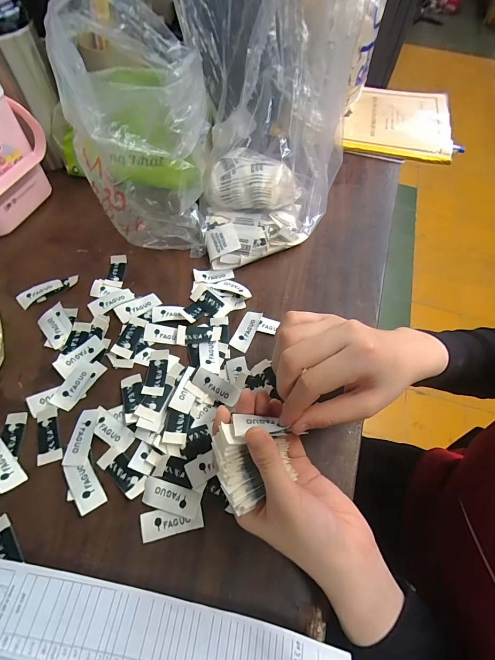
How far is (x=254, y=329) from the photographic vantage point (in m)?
0.339

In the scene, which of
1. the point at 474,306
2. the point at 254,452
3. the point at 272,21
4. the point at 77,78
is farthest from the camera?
the point at 474,306

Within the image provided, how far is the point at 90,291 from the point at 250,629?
0.332 m

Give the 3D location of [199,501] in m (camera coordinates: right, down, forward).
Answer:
(-0.039, 0.139, 0.256)

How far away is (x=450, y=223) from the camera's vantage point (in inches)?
58.17

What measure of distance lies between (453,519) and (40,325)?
440mm

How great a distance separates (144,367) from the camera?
12.32 inches

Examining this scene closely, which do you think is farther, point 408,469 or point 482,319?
point 482,319

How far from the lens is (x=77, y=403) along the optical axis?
292mm

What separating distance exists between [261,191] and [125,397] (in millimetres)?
266

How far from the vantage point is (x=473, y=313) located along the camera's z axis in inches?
51.42

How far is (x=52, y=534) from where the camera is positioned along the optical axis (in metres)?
0.241

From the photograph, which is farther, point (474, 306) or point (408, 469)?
point (474, 306)

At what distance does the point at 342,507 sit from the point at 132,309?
0.271m

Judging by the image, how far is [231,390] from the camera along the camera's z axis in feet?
0.970

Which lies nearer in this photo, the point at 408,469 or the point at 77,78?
the point at 77,78

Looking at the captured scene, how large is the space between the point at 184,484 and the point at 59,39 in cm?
35.6

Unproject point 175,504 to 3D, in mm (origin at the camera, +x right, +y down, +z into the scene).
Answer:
(-58, 140, 254)

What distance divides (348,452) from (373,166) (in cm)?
44.6

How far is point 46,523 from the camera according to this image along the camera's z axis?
24.4 cm

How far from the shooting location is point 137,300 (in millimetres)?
350

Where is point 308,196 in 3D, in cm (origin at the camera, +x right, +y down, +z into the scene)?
(8.8, -19.2, 45.3)

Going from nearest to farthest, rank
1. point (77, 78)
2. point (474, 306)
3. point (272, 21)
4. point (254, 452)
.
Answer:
point (254, 452)
point (77, 78)
point (272, 21)
point (474, 306)
